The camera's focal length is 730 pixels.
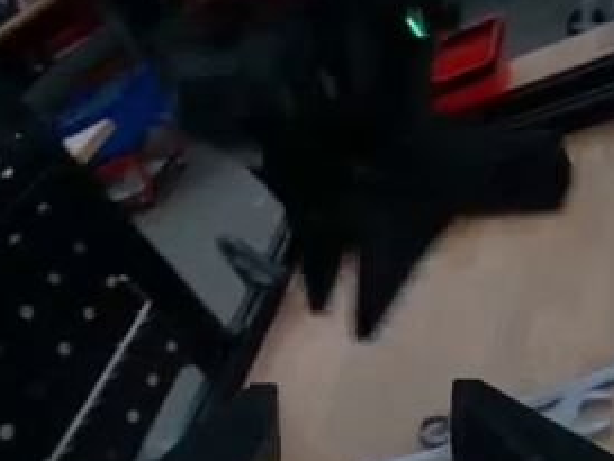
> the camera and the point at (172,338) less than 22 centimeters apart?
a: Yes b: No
b
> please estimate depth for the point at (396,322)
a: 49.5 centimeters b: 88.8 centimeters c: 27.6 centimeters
a
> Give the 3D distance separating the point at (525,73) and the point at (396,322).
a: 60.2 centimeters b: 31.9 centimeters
b
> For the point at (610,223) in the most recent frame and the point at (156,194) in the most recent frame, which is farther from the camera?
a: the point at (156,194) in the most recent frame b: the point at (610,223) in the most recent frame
a
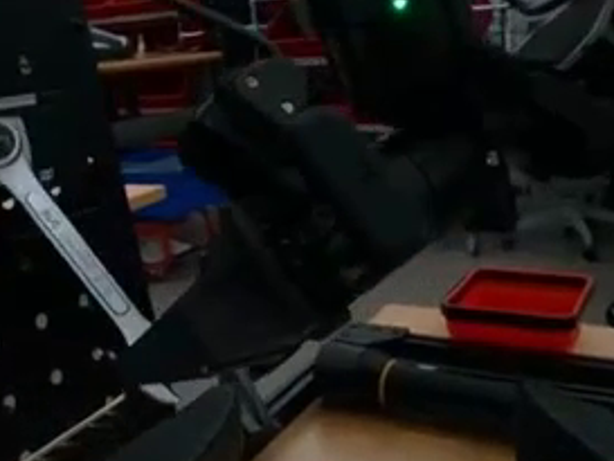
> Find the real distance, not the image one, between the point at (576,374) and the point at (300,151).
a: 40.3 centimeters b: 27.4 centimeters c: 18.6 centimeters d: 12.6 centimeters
a
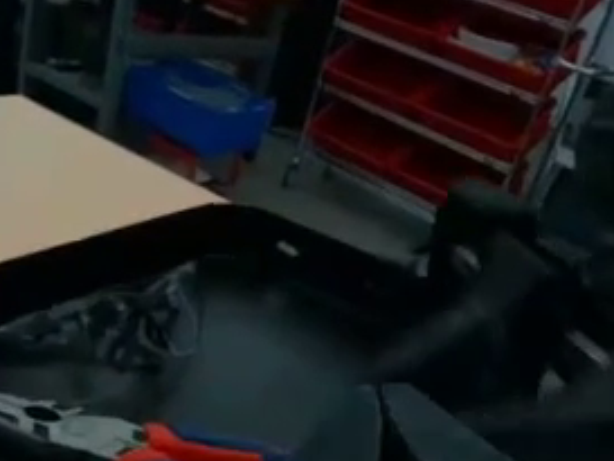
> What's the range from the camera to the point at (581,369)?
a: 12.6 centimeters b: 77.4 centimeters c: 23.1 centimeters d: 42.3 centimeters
c
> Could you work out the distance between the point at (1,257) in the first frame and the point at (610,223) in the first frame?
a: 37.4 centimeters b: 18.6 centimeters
a
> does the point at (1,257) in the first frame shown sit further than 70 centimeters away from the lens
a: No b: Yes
a
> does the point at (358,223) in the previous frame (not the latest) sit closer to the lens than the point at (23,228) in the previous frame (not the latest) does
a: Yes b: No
a
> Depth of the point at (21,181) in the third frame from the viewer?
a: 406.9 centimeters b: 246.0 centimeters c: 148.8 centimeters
c
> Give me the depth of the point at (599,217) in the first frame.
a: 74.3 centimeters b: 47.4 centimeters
b
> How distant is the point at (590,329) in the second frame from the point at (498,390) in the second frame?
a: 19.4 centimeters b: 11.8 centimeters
a
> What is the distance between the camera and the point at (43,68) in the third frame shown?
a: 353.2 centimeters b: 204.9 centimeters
a
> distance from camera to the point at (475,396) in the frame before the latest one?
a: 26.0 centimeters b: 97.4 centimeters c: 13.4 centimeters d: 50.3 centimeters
d
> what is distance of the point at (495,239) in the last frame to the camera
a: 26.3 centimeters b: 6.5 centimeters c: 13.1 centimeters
a
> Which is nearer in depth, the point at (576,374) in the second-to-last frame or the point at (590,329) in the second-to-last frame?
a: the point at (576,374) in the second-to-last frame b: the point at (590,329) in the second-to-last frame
a
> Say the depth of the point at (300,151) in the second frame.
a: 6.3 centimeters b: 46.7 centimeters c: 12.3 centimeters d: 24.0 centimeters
d
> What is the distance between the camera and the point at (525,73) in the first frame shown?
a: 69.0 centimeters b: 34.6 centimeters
a
